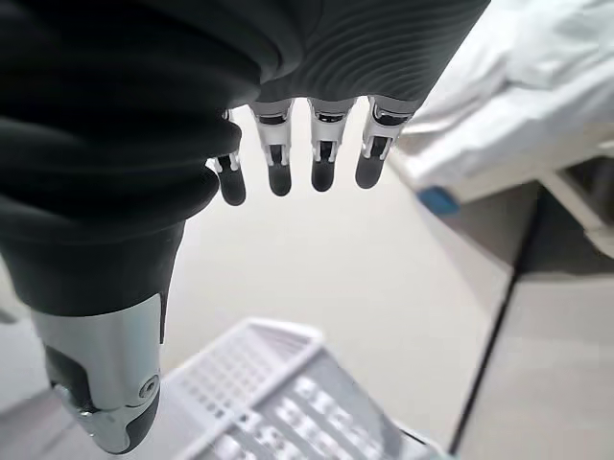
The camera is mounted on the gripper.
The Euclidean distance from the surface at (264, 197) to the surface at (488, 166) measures 56.8 cm.
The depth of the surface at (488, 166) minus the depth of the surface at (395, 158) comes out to -16.7 cm.
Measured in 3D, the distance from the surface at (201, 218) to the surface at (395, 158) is 59.4 cm.
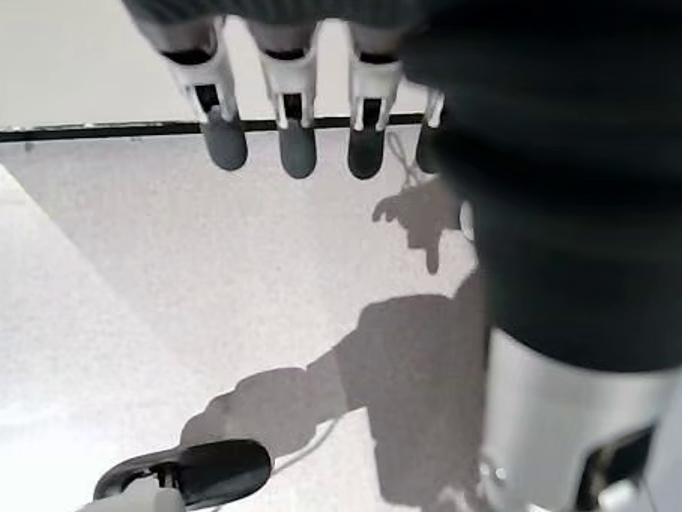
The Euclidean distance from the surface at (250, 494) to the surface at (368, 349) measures 22.2 cm.
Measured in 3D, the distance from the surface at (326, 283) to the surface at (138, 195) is 26.5 cm.
